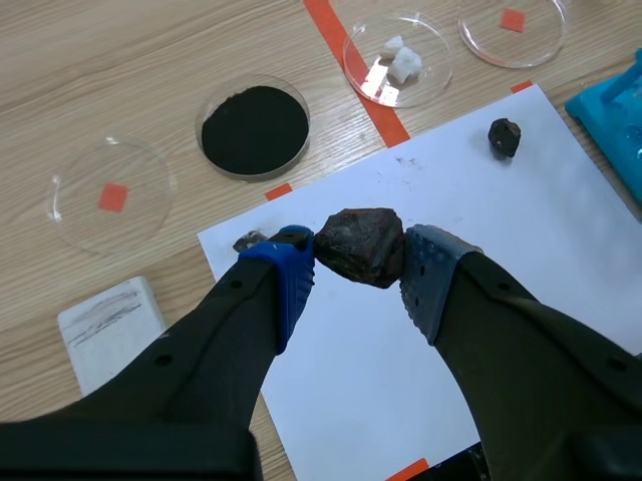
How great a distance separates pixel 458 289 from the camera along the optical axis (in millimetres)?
107

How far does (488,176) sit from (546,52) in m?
0.132

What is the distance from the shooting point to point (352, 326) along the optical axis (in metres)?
0.269

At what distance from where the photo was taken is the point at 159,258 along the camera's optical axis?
0.283 metres

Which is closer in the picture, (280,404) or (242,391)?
(242,391)

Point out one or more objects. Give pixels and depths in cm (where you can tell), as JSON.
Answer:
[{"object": "dark reddish-brown mineral", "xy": [360, 245], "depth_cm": 13.0}, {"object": "white paper sheet", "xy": [400, 331], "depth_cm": 26.7}, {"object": "small grey mineral", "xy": [248, 241]}, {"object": "white block", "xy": [109, 319], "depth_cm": 25.8}]

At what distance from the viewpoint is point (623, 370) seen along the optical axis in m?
0.070

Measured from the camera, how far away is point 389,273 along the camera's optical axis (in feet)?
0.437

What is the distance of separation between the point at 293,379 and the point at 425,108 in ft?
0.754

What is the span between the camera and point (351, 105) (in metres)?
0.316

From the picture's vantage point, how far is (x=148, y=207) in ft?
0.965

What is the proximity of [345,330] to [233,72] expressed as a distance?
0.229 metres

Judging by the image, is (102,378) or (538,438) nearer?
(538,438)

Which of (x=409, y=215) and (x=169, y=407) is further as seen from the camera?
(x=409, y=215)

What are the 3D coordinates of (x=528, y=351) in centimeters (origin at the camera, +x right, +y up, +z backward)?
(4.3, -2.2, -8.2)

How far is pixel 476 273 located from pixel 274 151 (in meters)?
0.227

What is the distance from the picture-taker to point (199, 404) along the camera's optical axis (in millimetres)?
74

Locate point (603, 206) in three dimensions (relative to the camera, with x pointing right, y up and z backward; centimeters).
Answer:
(20.9, 3.1, -29.2)
